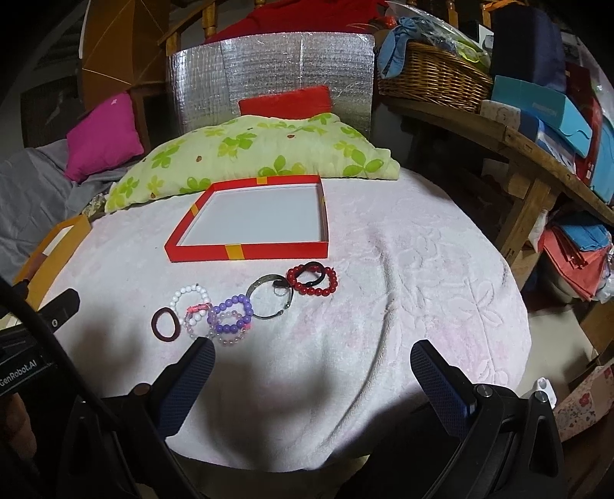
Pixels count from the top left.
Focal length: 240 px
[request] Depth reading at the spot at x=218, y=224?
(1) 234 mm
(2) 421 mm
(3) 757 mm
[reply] (2)
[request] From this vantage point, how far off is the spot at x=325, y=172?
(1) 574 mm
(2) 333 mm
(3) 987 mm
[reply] (1)
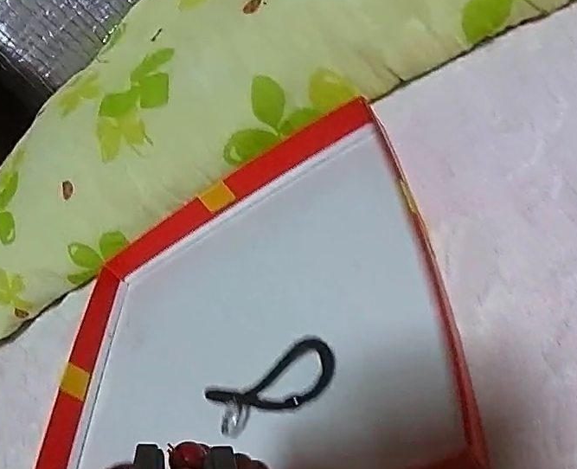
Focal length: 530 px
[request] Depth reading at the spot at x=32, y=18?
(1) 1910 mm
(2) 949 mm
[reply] (2)
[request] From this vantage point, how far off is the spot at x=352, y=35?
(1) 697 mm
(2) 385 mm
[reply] (2)
